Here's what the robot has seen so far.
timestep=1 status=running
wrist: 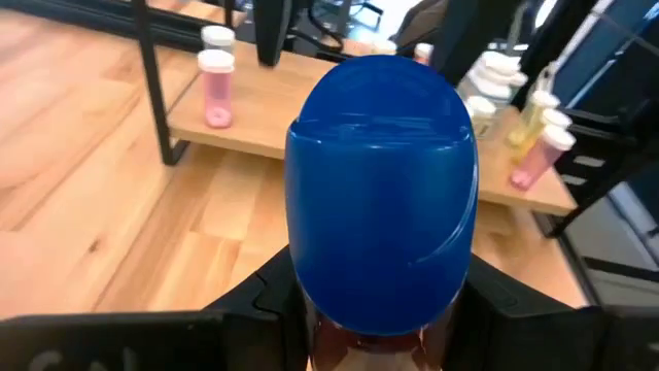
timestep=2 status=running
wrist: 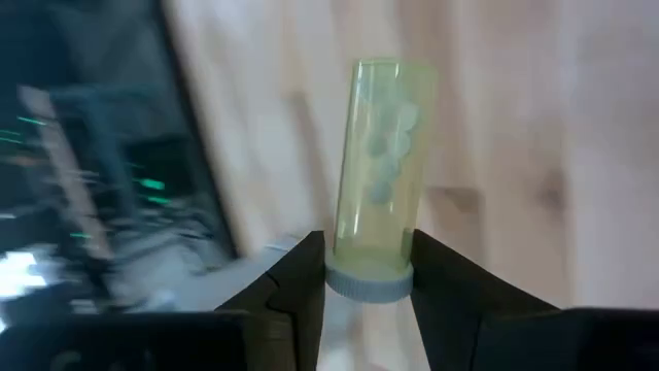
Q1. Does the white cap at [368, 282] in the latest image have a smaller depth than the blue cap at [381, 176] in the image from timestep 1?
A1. no

